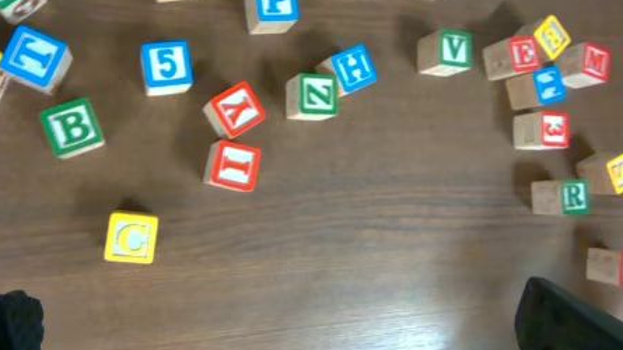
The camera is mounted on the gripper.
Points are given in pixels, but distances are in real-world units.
The distance separating pixel column 496, row 147 and pixel column 339, row 261 is roughly 18.3 cm.
Between pixel column 511, row 290 and pixel column 178, row 126, the distance is 32.7 cm.
Of pixel column 604, row 336 and pixel column 511, row 290, the one with the larger depth is pixel column 511, row 290.
In camera coordinates, pixel column 452, row 210 has a depth of 41.1 cm.
Comparing pixel column 479, row 345 and pixel column 178, row 126, the more distant object is pixel column 479, row 345.
Pixel column 496, row 147 sits 43.0 cm from the camera.
Relative to the camera, pixel column 339, row 261 sits at a depth of 36.9 cm.
